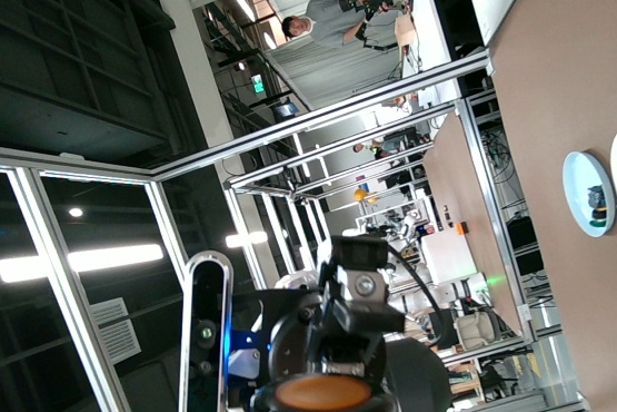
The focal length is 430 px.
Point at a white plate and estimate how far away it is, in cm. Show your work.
Location: (584, 174)
Edges: (575, 152), (603, 234)
Size in the image = √((603 − 575)² + (234 − 152)²) = 87 px
Real size ≈ 17.6 cm
Depth = focal length × real size / size in the image = 430 × 17.6 / 87 = 87.0 cm
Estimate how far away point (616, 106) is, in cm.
71.3
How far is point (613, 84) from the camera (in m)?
0.70
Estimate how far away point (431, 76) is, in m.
1.33
